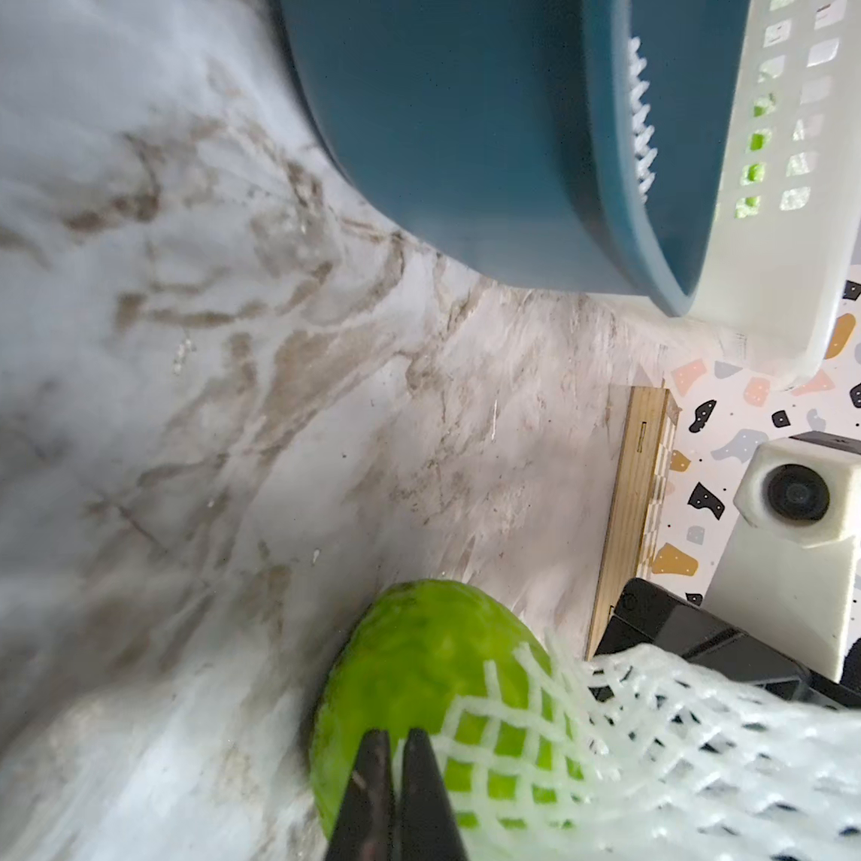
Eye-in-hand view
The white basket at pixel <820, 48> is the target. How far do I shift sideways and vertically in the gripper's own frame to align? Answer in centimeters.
Move the gripper 13.0 centimeters right and 12.7 centimeters up.
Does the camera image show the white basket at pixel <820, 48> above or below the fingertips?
The white basket at pixel <820, 48> appears above the fingertips in the camera image.
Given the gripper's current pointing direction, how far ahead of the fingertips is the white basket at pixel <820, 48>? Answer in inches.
5.3 inches forward.
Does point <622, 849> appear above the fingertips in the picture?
No.
